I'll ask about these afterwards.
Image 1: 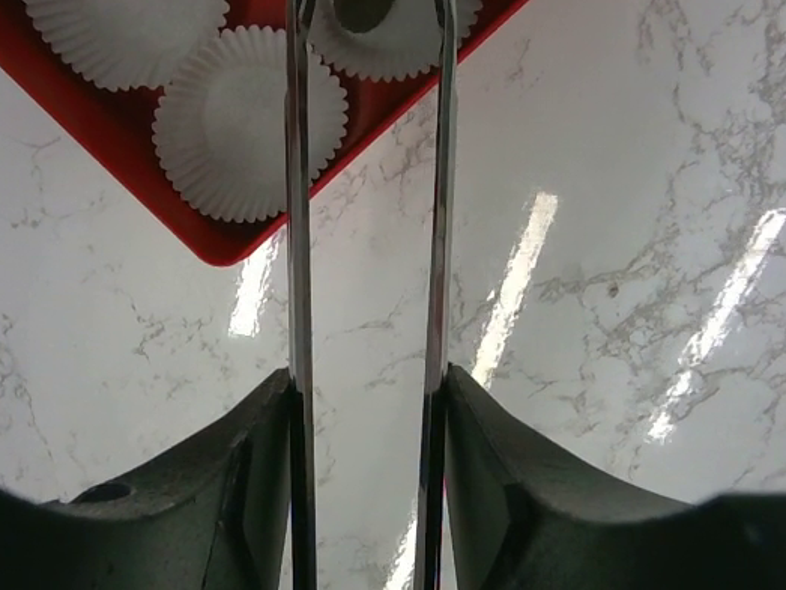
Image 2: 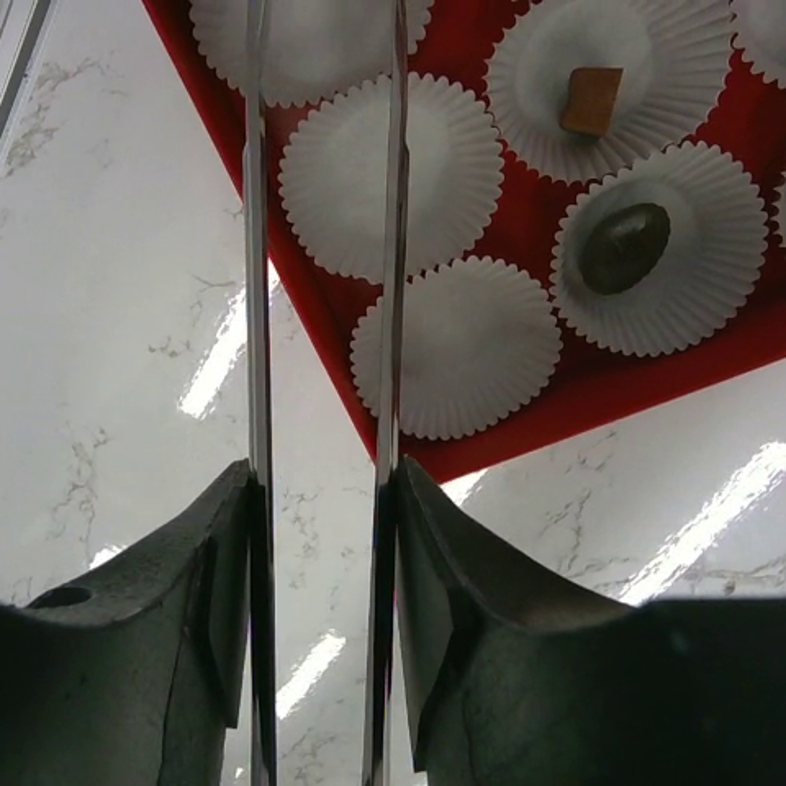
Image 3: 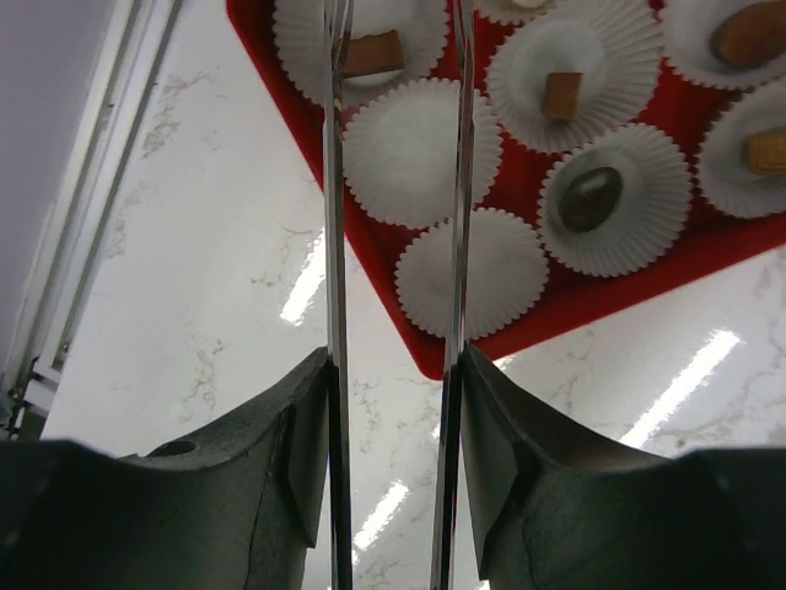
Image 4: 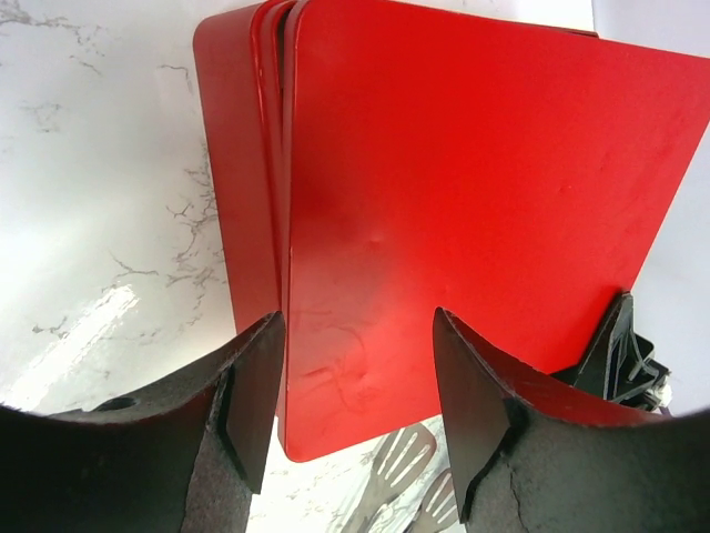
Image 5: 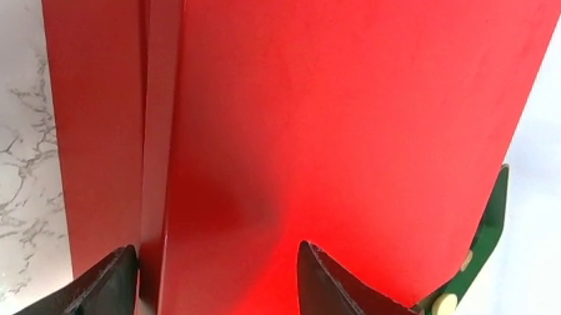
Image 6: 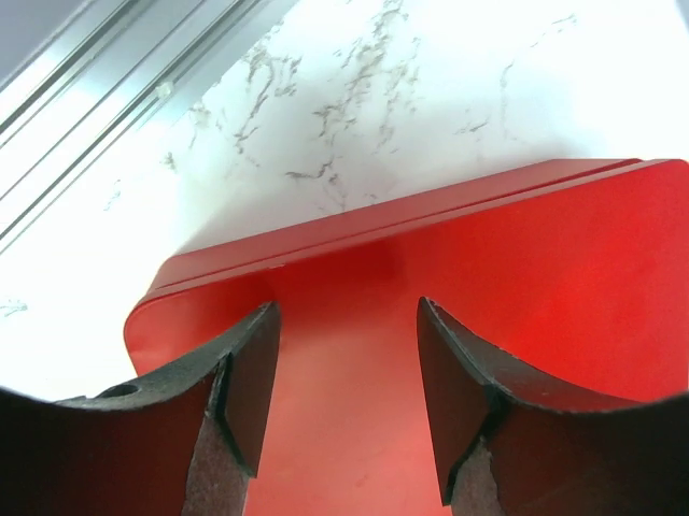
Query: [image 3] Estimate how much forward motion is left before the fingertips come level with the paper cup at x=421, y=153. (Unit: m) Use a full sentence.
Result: The approach depth from the fingertips to the paper cup at x=421, y=153 is about 0.128 metres.
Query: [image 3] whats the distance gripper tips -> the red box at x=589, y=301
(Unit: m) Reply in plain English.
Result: Straight-line range from the fingertips to the red box at x=589, y=301: 0.133 metres.
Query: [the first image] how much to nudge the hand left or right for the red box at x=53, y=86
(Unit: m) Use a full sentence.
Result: The left-right offset of the red box at x=53, y=86 with respect to the end effector is 0.116 metres to the left.
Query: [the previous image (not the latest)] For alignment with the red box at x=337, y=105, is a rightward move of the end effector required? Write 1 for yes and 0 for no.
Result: 1
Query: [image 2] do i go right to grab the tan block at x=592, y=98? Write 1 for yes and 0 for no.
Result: 1
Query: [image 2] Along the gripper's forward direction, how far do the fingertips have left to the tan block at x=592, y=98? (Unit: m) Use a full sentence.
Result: The approach depth from the fingertips to the tan block at x=592, y=98 is about 0.127 metres.
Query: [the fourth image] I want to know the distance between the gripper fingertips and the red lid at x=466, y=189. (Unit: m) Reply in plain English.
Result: Distance from the fingertips to the red lid at x=466, y=189: 0.073 metres.
